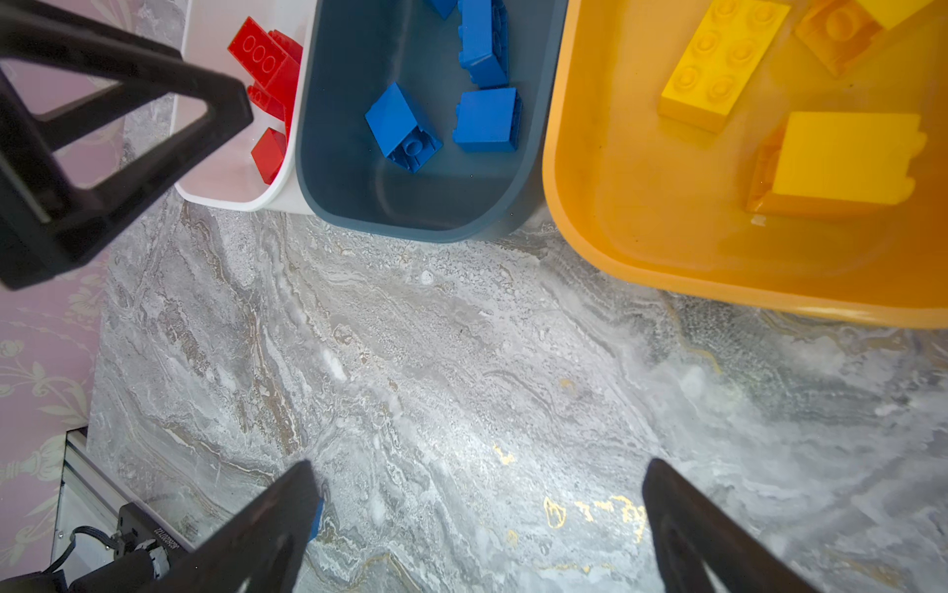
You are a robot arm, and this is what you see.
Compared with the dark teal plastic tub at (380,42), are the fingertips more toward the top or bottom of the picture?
Bottom
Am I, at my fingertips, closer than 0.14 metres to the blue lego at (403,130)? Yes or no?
No
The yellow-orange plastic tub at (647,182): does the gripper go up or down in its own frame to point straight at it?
Up
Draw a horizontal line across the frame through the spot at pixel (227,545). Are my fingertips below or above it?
Above
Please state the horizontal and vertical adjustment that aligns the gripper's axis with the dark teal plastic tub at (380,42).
0.070 metres left and 0.130 metres up
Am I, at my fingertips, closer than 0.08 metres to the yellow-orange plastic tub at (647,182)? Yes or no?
No
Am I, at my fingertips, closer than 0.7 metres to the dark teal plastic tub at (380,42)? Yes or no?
Yes
